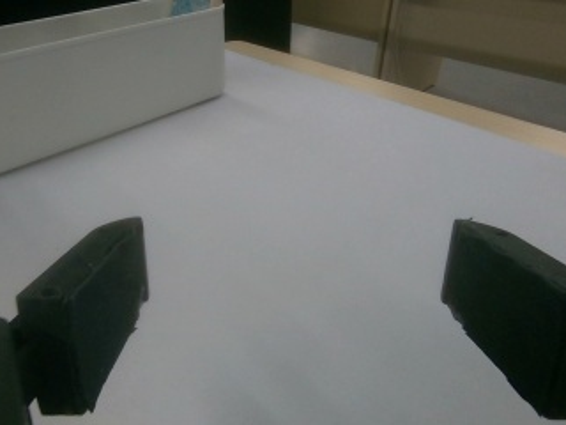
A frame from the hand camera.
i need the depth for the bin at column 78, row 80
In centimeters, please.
~32.5 cm
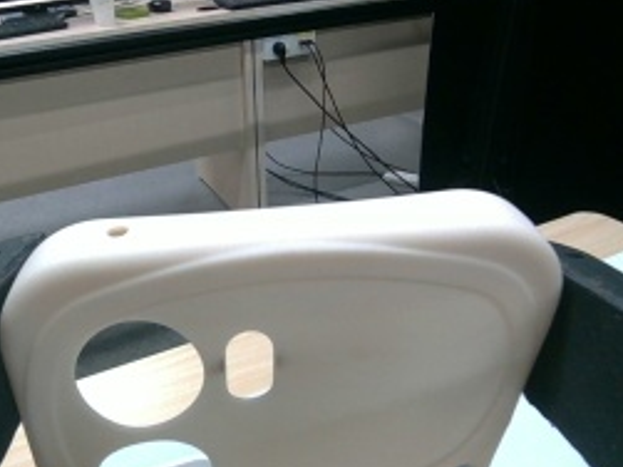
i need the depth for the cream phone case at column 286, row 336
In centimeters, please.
~8.0 cm
